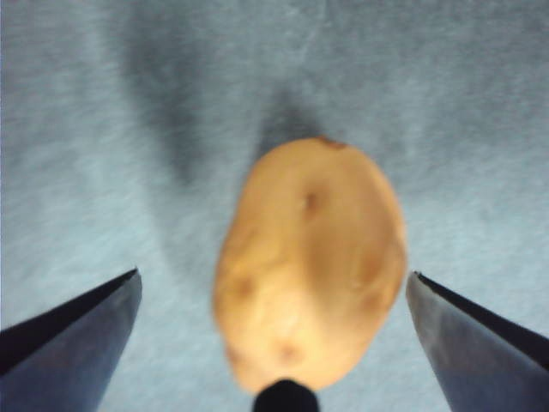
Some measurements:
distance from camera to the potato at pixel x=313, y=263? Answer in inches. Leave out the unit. 4.7
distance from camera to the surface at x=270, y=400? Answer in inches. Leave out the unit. 3.5
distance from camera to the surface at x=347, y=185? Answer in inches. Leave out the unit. 4.9
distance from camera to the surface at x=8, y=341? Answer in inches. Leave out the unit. 3.2
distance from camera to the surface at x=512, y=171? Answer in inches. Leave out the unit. 6.5
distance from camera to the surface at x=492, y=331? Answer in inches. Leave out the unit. 3.6
